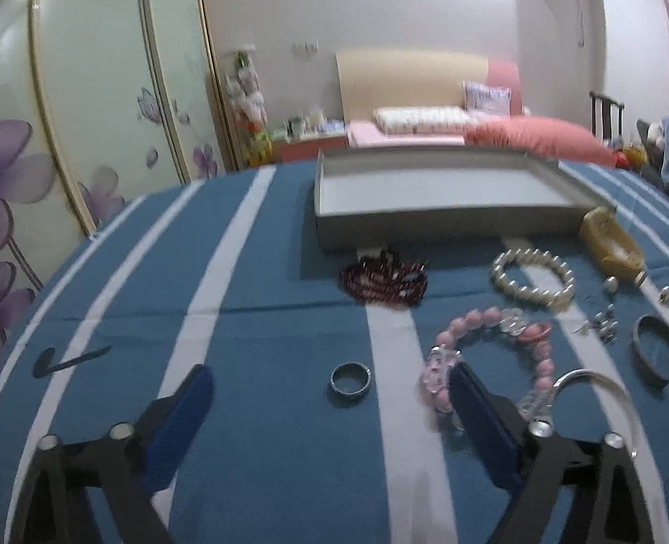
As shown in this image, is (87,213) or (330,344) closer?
(330,344)

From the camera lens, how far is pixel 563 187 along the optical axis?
1.005 feet

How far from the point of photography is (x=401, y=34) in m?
1.664

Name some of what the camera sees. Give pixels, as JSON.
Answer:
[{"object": "silver bangle", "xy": [593, 376]}, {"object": "pink bead bracelet", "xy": [472, 320]}, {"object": "dark metal ring", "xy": [350, 380]}]

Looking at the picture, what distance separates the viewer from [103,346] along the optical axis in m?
0.187

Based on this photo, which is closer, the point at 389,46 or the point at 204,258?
the point at 204,258

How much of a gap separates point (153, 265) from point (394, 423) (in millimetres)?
269

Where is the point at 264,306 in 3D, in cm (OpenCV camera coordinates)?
(-4.9, 2.4, 20.6)

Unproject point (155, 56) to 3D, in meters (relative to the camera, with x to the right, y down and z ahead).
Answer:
(-0.857, -1.057, 0.988)

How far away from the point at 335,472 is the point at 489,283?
0.163 meters

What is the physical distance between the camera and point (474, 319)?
0.543 ft

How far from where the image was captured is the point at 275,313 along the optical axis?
20.0 cm

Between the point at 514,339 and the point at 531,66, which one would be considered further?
the point at 531,66

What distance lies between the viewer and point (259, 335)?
18.6cm

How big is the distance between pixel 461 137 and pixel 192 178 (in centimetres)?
157.9

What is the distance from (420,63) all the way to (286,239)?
7.212 ft

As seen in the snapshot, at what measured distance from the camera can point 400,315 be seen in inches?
7.34

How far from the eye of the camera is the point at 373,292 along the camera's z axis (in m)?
0.203
